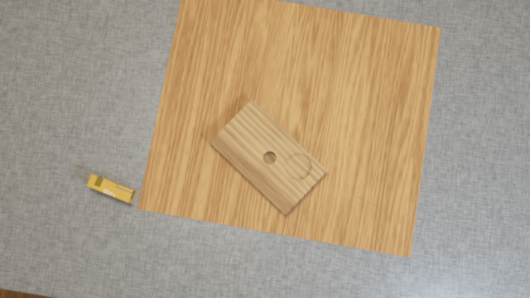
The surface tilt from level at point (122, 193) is 0°.
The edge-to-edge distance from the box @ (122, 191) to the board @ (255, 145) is 5.2 in.
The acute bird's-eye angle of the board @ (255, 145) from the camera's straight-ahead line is 46°.
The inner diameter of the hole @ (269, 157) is 0.8 in.
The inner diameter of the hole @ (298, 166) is 1.6 in.
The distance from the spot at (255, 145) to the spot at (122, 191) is 8.2 in.
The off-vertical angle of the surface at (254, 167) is 90°.
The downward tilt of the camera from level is 82°.
